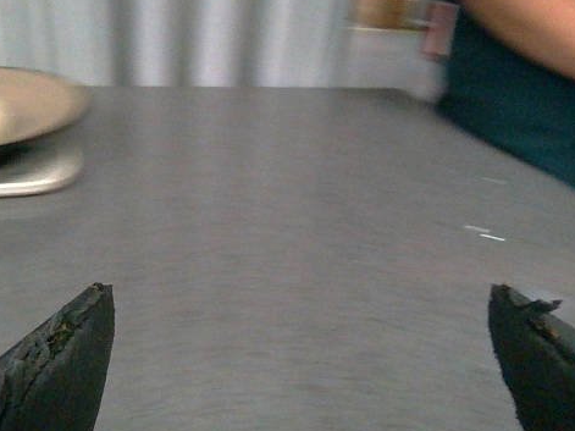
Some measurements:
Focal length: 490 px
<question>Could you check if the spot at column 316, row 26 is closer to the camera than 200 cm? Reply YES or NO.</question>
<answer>YES</answer>
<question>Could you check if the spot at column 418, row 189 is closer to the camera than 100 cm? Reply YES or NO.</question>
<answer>YES</answer>
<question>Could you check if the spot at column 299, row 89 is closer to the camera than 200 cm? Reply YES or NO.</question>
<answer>YES</answer>
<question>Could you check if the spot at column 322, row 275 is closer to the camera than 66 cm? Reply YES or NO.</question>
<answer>YES</answer>
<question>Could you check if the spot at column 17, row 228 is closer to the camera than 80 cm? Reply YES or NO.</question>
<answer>YES</answer>
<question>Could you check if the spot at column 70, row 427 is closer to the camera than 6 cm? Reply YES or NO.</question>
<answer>NO</answer>
